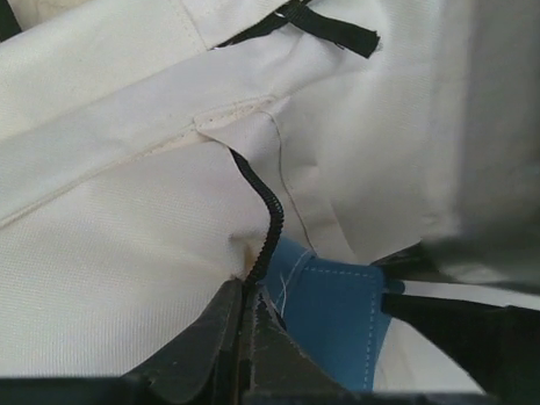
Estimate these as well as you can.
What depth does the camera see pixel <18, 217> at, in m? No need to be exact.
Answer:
It's roughly 0.22 meters from the lens.
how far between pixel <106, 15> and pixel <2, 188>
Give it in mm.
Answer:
approx 99 millimeters
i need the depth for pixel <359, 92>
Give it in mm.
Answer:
Depth: 226 millimeters.
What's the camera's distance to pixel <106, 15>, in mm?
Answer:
Around 225 millimeters.
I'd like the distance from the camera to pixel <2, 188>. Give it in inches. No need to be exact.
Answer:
Looks like 9 inches.
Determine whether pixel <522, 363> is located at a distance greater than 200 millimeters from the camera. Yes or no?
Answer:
No.
